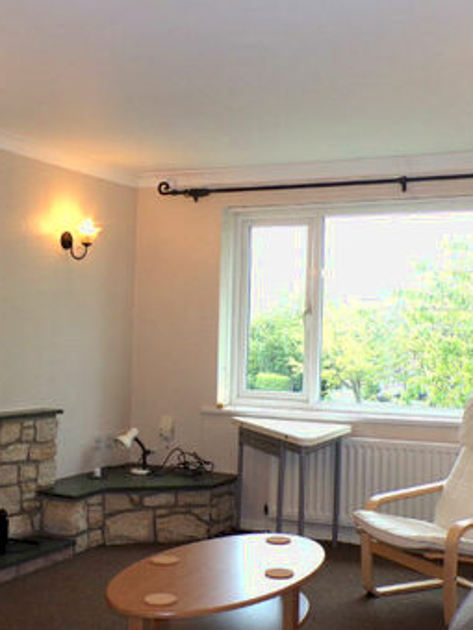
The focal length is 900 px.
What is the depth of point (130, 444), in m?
5.881
